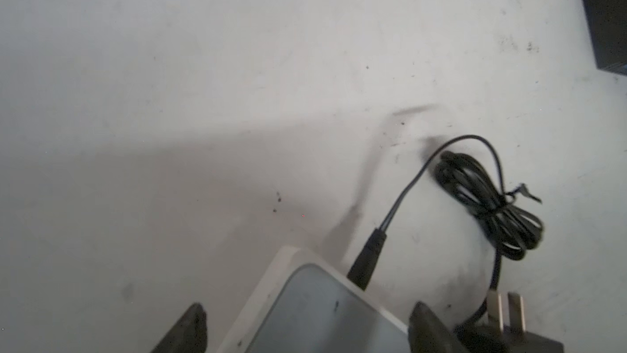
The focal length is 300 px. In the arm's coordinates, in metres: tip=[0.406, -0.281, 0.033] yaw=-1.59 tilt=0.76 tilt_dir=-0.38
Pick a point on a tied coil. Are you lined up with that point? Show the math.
Tied coil: at (485, 203)
Where the gripper would land if lowered straight down: (281, 298)
Gap right in the picture ≈ 0.100 m
Gap up in the picture ≈ 0.036 m
Picture right, in the arm's axes = (cos(yaw), sin(yaw)) = (cos(-1.59), sin(-1.59)) = (-0.019, -1.000)
Picture up, in the arm's axes = (-sin(yaw), cos(yaw)) = (1.000, -0.019)
Move = gap right × picture right + gap up × picture up = 0.100 × (-0.019, -1.000) + 0.036 × (1.000, -0.019) = (0.034, -0.101) m
New position = tip + move = (0.406, -0.281) + (0.034, -0.101) = (0.440, -0.382) m
Length of the move = √(0.034² + (-0.101)²) = 0.107 m
Lined up (within 0.02 m)? 0.107 ≥ 0.02, so no
